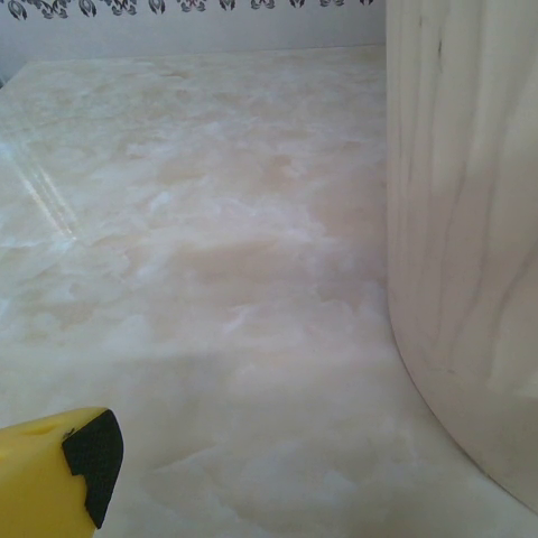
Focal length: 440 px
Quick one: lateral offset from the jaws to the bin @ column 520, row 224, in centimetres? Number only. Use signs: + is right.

+3.6

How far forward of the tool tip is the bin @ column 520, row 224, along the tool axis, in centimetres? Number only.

1.3

